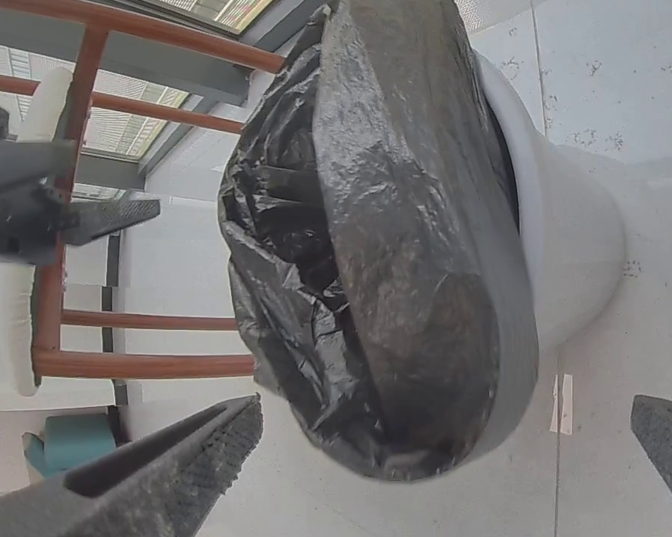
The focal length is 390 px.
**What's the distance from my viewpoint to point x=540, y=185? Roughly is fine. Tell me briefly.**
Somewhere near 12 centimetres.

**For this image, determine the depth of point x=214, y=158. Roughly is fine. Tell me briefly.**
Estimated at 115 centimetres.

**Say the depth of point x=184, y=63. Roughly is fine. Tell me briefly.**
Its depth is about 88 centimetres.

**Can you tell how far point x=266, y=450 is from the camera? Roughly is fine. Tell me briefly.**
Roughly 86 centimetres from the viewpoint.

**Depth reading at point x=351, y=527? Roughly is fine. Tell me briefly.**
62 centimetres or so.

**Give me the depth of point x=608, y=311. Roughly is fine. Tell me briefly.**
About 29 centimetres.

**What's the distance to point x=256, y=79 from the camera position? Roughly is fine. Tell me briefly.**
96 centimetres.

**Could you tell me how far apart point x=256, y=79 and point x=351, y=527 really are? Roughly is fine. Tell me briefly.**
approx 100 centimetres

